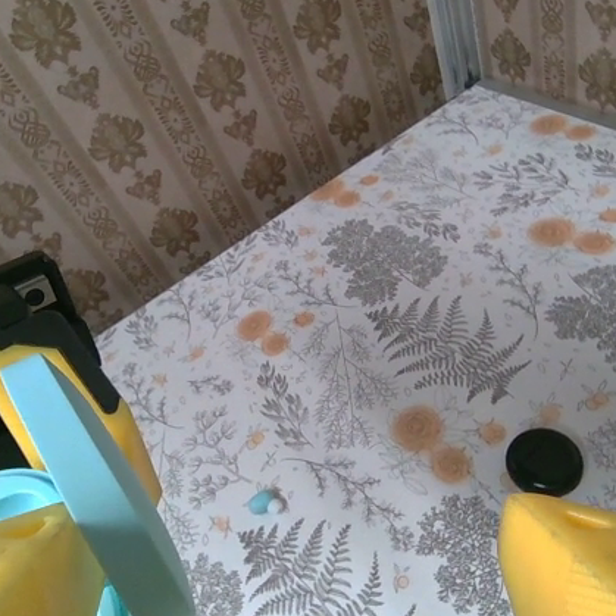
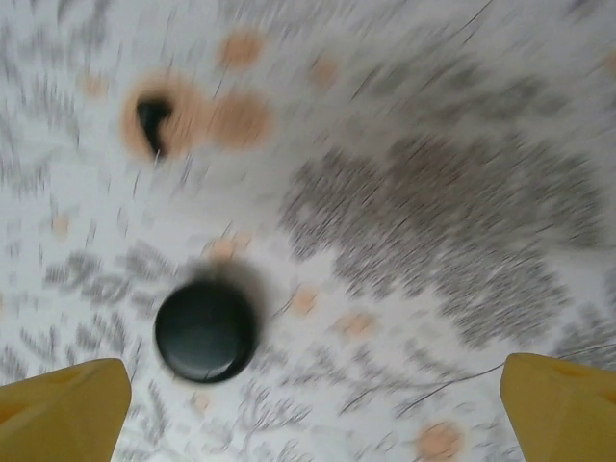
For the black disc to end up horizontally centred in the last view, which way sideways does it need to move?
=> Right.
